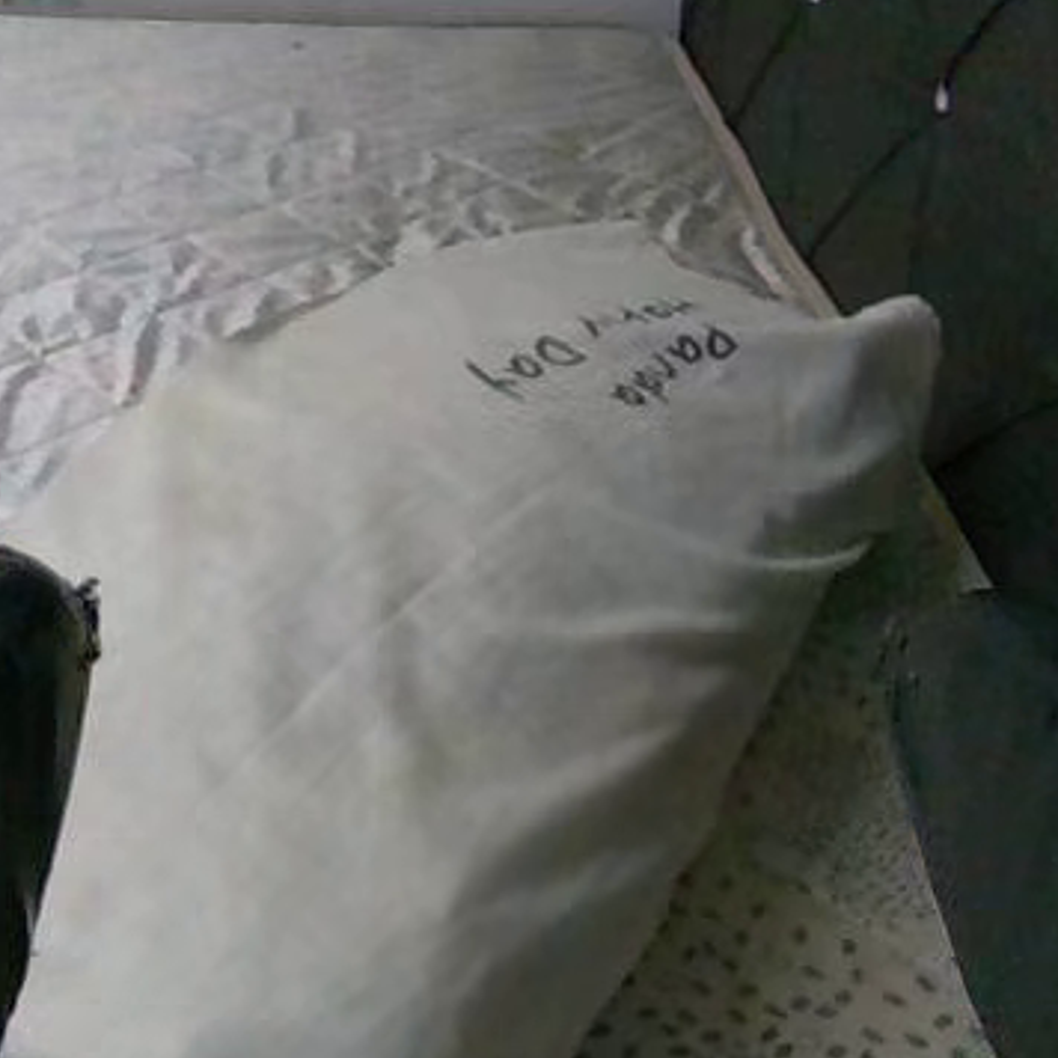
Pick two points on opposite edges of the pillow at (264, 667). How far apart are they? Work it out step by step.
Physical size ≈ 28.6 cm
Opposite edges: (19, 523), (664, 903)
Size in pixels = sqrt((664 - 19)^2 + (903 - 523)^2) = 749 px
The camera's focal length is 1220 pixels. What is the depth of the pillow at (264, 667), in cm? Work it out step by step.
Distance = focal length * physical size / size in pixels = 1220 * 28.6 / 749 = 46.6 cm
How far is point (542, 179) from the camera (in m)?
1.100
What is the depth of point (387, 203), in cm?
105.7
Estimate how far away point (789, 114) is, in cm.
101.1
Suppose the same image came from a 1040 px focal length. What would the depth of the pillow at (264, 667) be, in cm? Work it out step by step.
Distance = focal length * physical size / size in pixels = 1040 * 28.6 / 749 = 39.7 cm
